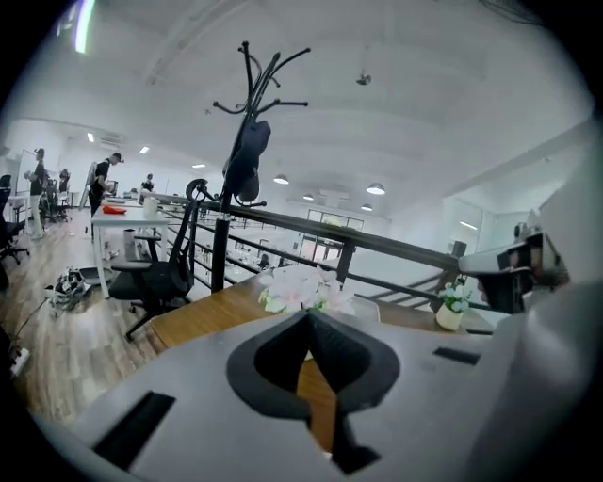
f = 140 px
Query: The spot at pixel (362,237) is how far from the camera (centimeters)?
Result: Around 68 centimeters.
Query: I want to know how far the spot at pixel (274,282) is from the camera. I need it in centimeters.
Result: Estimated at 25 centimeters.
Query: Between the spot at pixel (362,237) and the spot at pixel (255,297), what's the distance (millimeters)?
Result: About 549 millimeters, straight-line.
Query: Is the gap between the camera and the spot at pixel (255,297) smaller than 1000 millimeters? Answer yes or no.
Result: yes
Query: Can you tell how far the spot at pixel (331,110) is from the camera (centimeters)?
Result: I'd say 248 centimeters.
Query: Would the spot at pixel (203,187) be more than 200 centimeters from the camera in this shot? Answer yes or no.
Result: no
